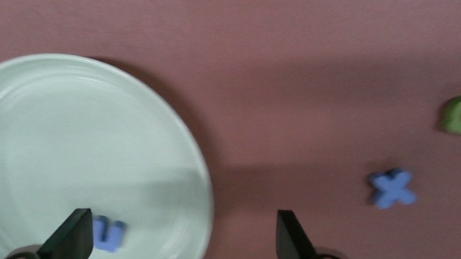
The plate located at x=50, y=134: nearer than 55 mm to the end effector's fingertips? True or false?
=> false
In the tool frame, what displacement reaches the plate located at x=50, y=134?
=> 102 mm to the left, 38 mm up and 68 mm forward
